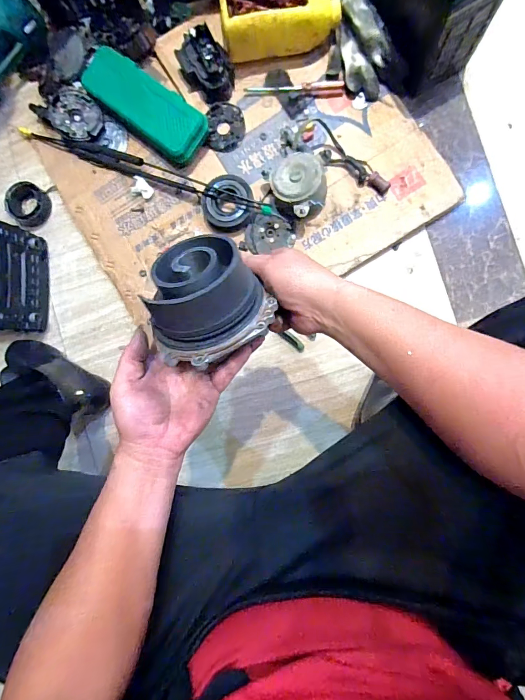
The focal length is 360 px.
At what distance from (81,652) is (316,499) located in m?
0.225

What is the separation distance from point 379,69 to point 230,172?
0.349 metres

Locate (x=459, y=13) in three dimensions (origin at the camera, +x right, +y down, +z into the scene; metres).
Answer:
(0.312, -0.532, 0.569)

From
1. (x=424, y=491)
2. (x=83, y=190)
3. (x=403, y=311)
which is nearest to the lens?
(x=403, y=311)

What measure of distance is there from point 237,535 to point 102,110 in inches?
35.39

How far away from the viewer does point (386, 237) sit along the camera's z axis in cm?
71.8

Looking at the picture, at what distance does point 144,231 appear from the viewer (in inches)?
30.83

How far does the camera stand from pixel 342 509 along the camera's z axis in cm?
35.1

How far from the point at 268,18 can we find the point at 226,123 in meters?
0.187

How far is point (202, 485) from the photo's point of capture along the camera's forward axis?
73.9 centimetres

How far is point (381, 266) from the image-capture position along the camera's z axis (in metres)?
0.725

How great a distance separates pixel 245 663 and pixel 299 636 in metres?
0.049

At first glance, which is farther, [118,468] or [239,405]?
[239,405]

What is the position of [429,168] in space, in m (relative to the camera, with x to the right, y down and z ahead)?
(0.325, -0.355, 0.702)

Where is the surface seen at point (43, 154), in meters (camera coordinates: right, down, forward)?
(-0.503, -0.450, 0.827)

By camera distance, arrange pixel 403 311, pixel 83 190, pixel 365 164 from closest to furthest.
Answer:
pixel 403 311 → pixel 365 164 → pixel 83 190

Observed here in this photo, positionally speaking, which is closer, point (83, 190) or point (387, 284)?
point (387, 284)

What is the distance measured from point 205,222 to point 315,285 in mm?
521

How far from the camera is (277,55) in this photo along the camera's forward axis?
2.393 feet

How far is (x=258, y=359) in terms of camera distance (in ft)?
2.517

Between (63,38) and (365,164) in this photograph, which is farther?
(63,38)

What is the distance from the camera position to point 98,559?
300 mm

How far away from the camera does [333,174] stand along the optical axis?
73.5 centimetres
